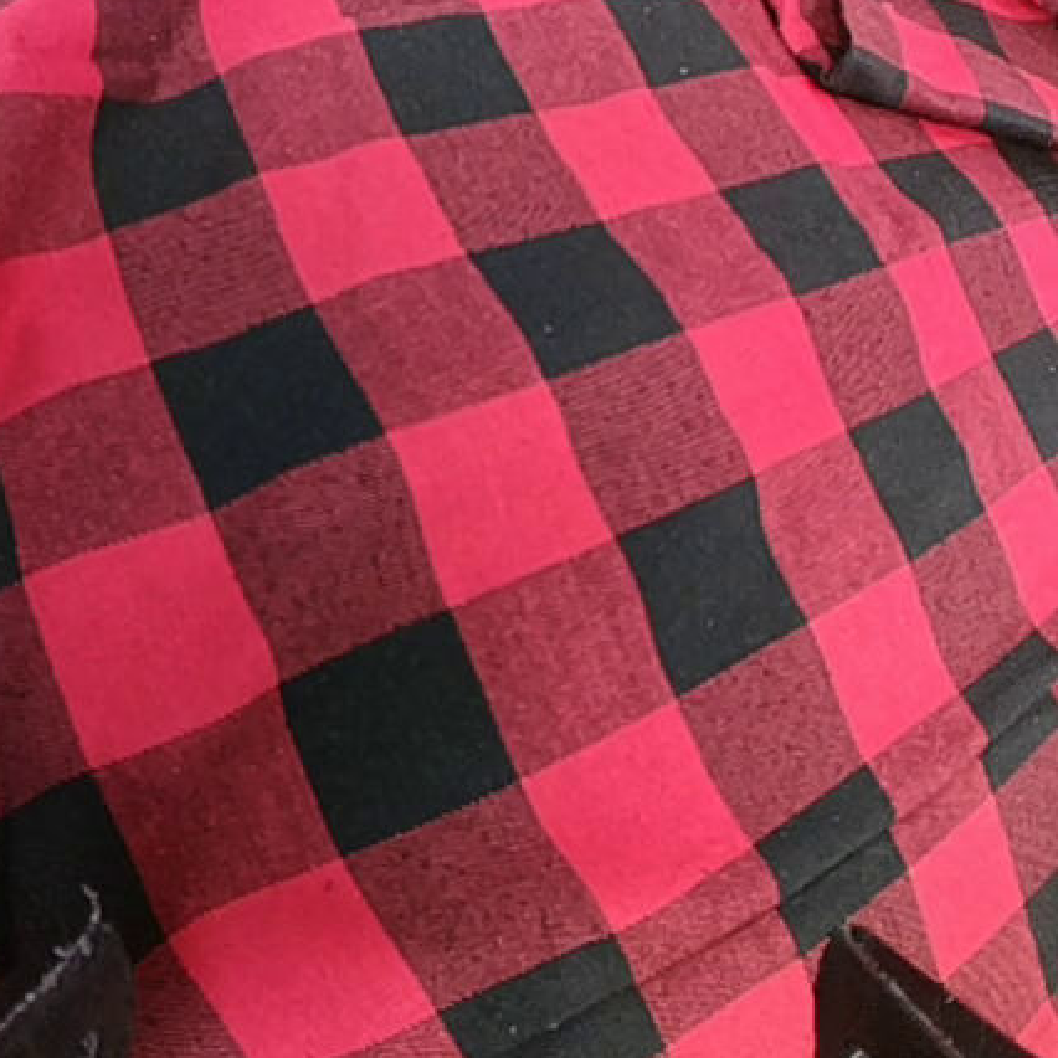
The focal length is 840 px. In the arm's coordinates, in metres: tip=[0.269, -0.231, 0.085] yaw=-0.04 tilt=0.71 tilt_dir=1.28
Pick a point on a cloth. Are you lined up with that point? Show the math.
Cloth: at (495, 475)
Going straight down, the gripper lands at: (396, 901)
Gap right in the picture ~ 0.018 m
Gap up in the picture ~ 0.091 m
Picture right, in the arm's axes = (cos(yaw), sin(yaw)) = (cos(-0.04), sin(-0.04)) = (0.999, -0.040)
Picture up, in the arm's axes = (-sin(yaw), cos(yaw)) = (0.040, 0.999)
Move = gap right * picture right + gap up * picture up = 0.018 * (0.999, -0.040) + 0.091 * (0.040, 0.999) = (0.022, 0.090) m
Target = tip + move = (0.269, -0.231) + (0.022, 0.090) = (0.291, -0.141) m
Length of the move = sqrt(0.022**2 + 0.090**2) = 0.093 m
Lined up (within 0.02 m)? 0.093 >= 0.02, so no
